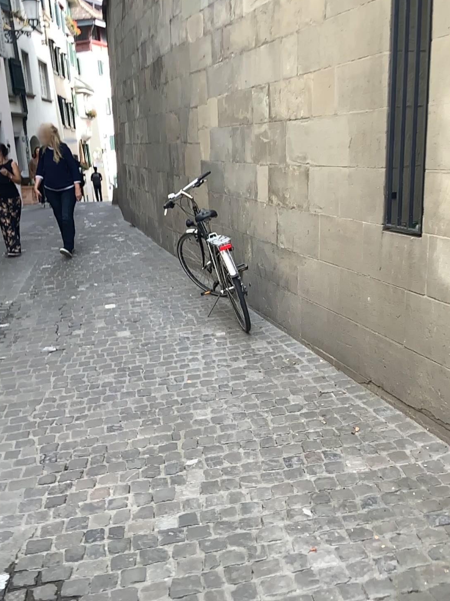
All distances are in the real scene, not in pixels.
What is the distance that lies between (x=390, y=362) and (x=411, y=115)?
1297 mm

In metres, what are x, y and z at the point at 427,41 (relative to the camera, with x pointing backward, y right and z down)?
(-3.06, 0.96, -1.23)

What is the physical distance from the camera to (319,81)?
389 centimetres

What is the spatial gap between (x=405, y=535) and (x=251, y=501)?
0.64 m

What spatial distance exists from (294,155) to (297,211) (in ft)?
1.22

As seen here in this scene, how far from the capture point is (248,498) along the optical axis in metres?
2.75

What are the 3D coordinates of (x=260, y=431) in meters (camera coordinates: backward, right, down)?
(-3.34, 0.18, 0.66)

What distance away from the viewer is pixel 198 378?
4089mm

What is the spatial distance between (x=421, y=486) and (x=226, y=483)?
2.70ft

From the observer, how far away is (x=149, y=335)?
4.99 m

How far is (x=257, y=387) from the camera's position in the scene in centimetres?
387

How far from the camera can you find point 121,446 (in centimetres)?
332

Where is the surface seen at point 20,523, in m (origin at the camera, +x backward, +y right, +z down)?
(-2.76, -0.84, 0.92)

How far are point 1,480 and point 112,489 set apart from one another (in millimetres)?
578

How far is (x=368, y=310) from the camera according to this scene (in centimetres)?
367

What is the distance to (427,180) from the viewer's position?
2980mm

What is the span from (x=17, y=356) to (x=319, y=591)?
324cm

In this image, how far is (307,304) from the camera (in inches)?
174
